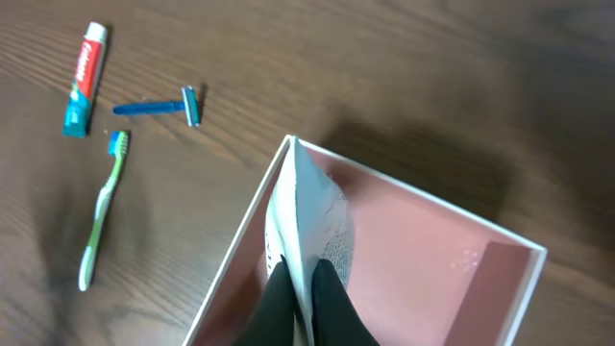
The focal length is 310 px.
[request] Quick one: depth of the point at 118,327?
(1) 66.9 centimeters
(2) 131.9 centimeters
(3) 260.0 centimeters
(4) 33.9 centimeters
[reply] (4)
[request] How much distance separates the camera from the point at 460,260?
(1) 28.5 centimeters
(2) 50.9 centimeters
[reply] (1)
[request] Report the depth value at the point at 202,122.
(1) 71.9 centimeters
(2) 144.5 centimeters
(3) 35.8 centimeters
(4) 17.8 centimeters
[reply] (3)
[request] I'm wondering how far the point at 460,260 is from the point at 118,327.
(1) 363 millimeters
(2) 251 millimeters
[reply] (1)
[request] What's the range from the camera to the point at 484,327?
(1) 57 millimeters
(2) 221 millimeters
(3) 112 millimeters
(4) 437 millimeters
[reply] (2)
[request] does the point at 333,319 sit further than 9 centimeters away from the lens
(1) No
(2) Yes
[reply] (1)
